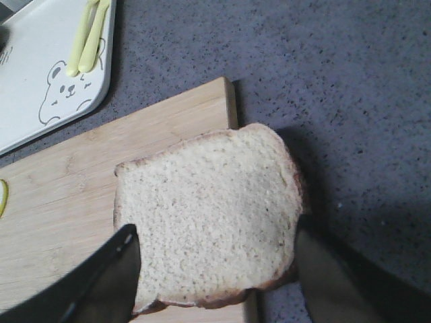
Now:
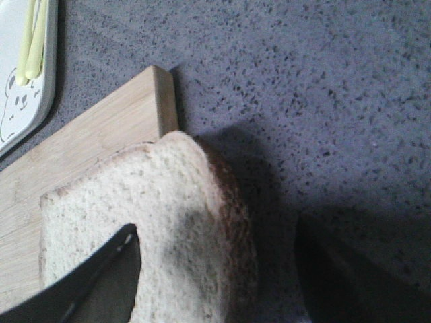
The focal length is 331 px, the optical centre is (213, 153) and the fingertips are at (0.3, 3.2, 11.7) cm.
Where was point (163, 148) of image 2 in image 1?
[245, 134]
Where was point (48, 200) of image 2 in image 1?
[124, 169]
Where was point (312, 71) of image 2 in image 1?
[351, 96]
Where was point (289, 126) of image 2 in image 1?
[333, 131]
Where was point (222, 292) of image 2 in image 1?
[295, 227]
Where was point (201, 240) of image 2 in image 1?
[276, 196]
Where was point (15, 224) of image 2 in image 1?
[66, 192]
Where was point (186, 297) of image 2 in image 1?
[263, 233]
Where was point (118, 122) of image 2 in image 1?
[188, 116]
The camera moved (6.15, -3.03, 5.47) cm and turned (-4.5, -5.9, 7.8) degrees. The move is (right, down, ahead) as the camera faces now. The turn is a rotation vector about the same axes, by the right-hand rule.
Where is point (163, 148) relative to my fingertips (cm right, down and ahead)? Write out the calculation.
Same point in image 1: (245, 134)
Lens distortion: small
Corrected for the turn = (245, 134) rotated by (4.5, 5.9, -7.8) degrees = (275, 101)
Parallax in x = 275 - 163 = 112 px
Pixels from centre = 275 - 213 = 62 px
Depth = (focal length * move right - pixels from centre * move ahead) / parallax = (331 * 6.15 - 62 * 5.47) / 112 = (2035.65 - 339.14) / 112 = 1696.51 / 112 = 15.1 cm
Right of the camera = (x - centre x) * depth / focal length = (163 - 213) * 15.1 / 331 = -2.3 cm
Down from the camera = (y - centre y) * depth / focal length = (148 - 153) * 15.1 / 331 = -0.2 cm
Offset = (right, down, depth) - fingertips = (-2.3, -0.2, 15.1) - (0.3, 3.2, 11.7) = (-2.6, -3.4, 3.4) cm
Would closing now pinch that exact spot? no
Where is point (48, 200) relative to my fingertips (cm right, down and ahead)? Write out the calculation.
Same point in image 1: (124, 169)
Lens distortion: small
Corrected for the turn = (124, 169) rotated by (4.5, 5.9, -7.8) degrees = (161, 152)
Parallax in x = 161 - 48 = 113 px
Pixels from centre = 161 - 213 = -52 px
Depth = (focal length * move right - pixels from centre * move ahead) / parallax = (331 * 6.15 - (-52) * 5.47) / 113 = (2035.65 - (-284.44)) / 113 = 2320.09 / 113 = 20.5 cm
Right of the camera = (x - centre x) * depth / focal length = (48 - 213) * 20.5 / 331 = -10.2 cm
Down from the camera = (y - centre y) * depth / focal length = (200 - 153) * 20.5 / 331 = 2.9 cm
Offset = (right, down, depth) - fingertips = (-10.2, 2.9, 20.5) - (0.3, 3.2, 11.7) = (-10.5, -0.3, 8.8) cm
Would closing now pinch that exact spot? no
